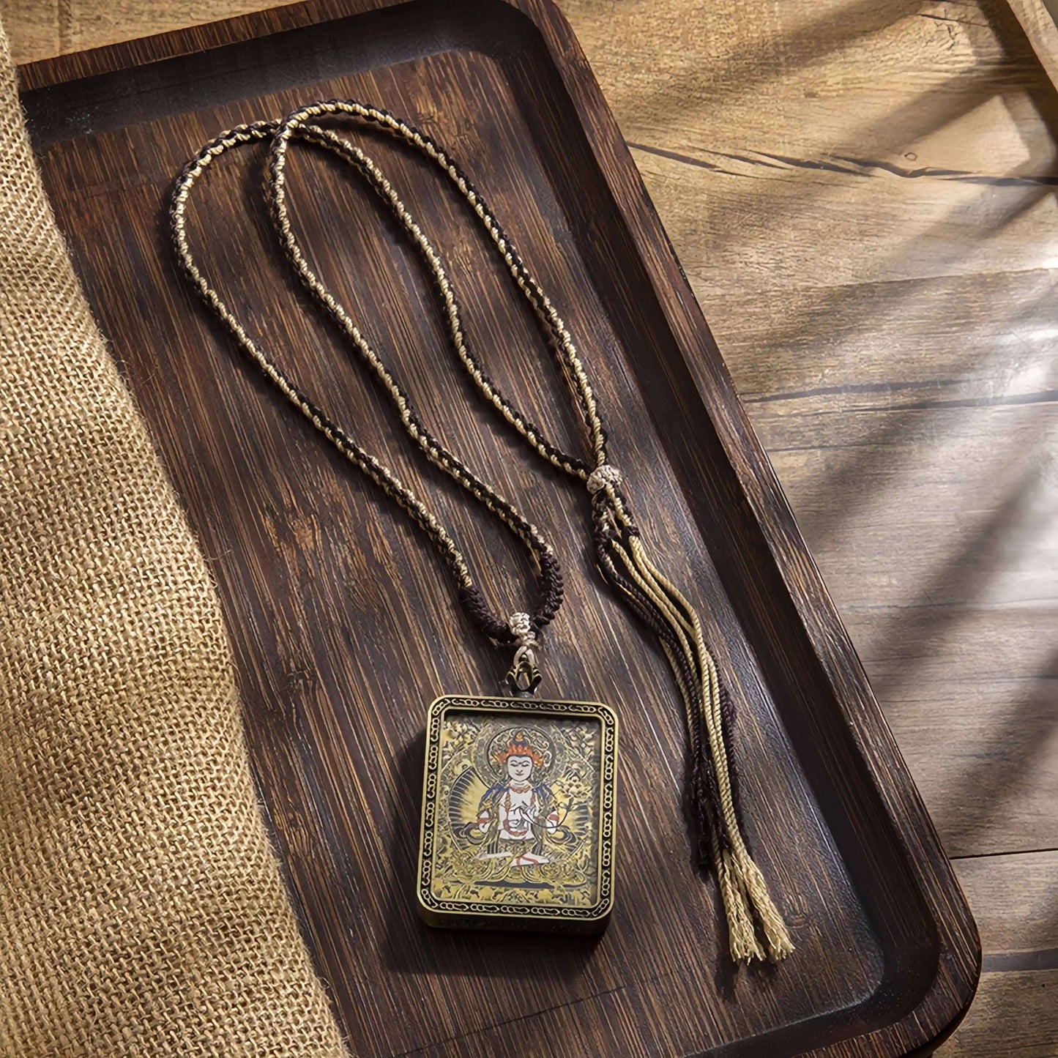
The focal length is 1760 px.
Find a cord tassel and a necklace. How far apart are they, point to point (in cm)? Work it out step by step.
Cord tassel: pixel (699, 739), depth ≈ 34.7 cm
Necklace: pixel (615, 550), depth ≈ 36.6 cm
Gap across the image ≈ 4.0 cm
Depth gap = 36.6 − 34.7 = 1.9 cm
Total distance = √(gap across the image² + depth gap²) = √(4.0² + 1.9²) = 4.4 cm
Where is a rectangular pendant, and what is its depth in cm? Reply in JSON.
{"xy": [518, 813], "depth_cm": 33.2}
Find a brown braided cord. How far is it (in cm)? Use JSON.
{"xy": [599, 480], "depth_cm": 36.8}
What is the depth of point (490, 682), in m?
0.35
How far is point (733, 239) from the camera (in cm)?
44.6
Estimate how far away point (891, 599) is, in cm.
40.8
